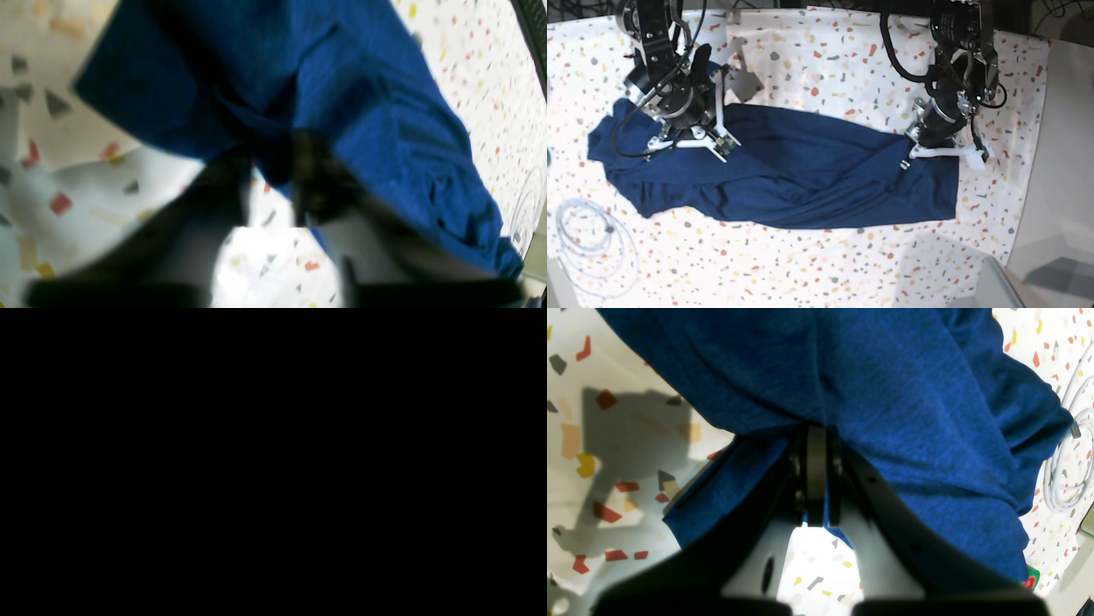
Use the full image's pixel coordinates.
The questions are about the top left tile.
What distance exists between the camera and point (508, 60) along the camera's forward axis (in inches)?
12.03

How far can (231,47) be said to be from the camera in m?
0.12

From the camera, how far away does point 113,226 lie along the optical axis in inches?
4.58

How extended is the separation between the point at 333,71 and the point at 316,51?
0.064ft

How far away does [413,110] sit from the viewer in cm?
20.0

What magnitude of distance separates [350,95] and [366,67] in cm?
2.5

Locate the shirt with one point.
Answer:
[273,162]

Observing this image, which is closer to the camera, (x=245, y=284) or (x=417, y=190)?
(x=245, y=284)

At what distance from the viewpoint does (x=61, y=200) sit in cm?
10.5

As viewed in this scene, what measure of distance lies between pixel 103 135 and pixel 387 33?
19.2 cm

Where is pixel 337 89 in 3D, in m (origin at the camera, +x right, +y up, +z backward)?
(0.041, 0.046, -0.159)

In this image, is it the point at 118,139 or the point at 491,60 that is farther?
the point at 491,60

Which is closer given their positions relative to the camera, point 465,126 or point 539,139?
point 465,126

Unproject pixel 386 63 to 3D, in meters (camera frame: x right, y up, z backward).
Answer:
(0.082, 0.071, -0.175)

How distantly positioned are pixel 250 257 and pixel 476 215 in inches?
10.81

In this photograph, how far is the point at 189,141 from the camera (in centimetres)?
11.9

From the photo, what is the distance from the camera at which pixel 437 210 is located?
0.24 metres

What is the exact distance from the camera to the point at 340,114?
0.16 meters
